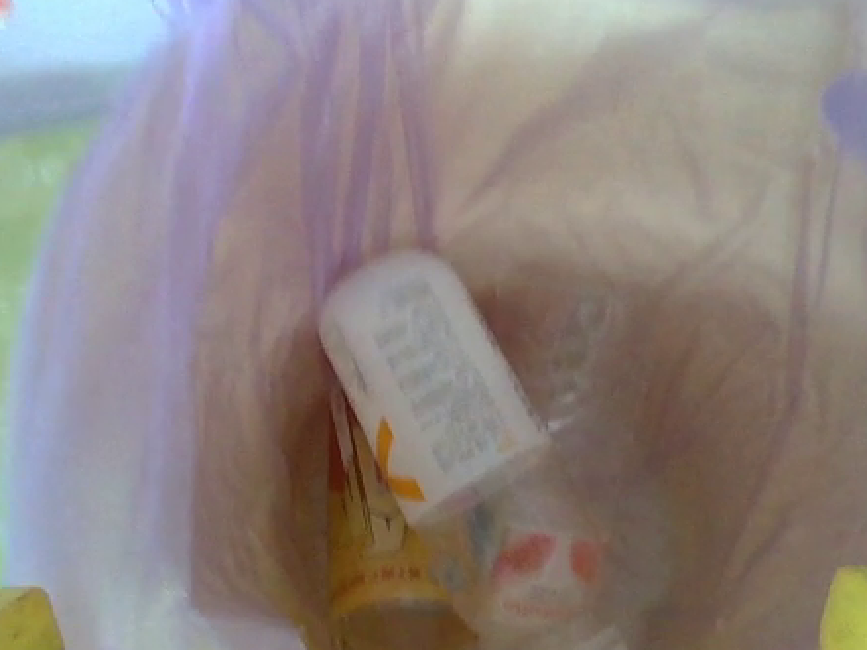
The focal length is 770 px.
is the bin at pixel (696, 235) on the gripper's right side
Answer:
Yes.
Is the bin at pixel (696, 235) still farther away than 30 centimeters along the line the tool tip is pointing?
Answer:
No.
